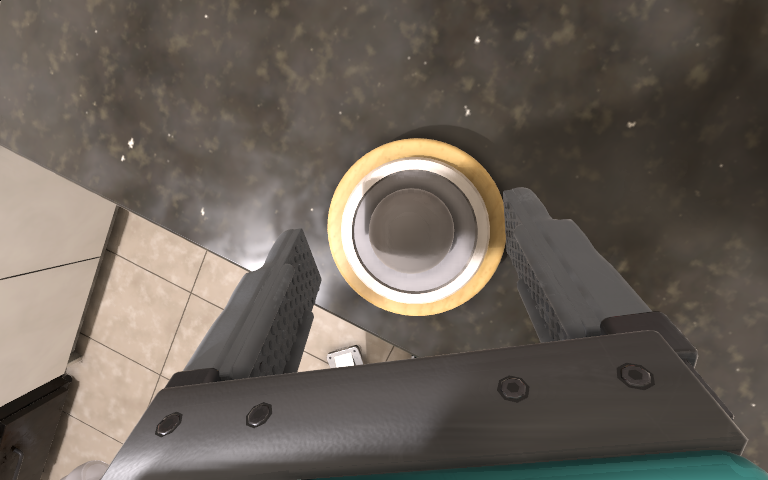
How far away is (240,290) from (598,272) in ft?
0.342

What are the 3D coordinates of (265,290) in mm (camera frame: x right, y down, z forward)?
(-38, 16, 117)

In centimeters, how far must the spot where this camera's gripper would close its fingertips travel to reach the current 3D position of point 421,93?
10.5

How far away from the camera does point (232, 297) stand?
117mm

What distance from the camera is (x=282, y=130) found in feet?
0.744

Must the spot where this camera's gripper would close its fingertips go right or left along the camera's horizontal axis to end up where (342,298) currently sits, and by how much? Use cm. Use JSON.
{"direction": "left", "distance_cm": 3.6}

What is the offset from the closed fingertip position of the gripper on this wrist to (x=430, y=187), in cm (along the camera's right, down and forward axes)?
(1.6, -2.7, 4.0)

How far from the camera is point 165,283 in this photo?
4.180 ft

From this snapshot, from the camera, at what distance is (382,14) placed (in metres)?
0.209

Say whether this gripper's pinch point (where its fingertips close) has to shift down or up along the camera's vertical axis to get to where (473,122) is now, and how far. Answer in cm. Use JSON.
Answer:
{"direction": "up", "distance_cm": 6.8}

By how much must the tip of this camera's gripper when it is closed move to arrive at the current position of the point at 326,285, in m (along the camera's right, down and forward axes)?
(-0.047, 0.031, 0.086)

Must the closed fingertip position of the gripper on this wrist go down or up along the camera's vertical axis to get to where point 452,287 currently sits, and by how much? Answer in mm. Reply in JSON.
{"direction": "down", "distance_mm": 26}

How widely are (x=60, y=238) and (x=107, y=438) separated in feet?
2.911

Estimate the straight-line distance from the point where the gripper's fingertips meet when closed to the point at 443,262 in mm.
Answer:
52

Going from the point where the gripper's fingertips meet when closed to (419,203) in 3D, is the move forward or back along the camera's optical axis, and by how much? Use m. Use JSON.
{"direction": "forward", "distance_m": 0.027}

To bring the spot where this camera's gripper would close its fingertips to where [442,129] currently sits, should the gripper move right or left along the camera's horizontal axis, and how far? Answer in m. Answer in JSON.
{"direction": "right", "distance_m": 0.026}

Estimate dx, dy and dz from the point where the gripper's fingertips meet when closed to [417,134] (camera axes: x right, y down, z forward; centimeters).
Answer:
(1.1, -6.2, 6.3)

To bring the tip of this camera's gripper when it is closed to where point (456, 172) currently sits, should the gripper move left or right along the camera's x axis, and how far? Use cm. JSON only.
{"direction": "right", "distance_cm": 2.9}

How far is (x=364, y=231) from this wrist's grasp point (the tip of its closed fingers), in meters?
0.052

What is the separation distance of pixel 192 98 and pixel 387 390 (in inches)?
9.40
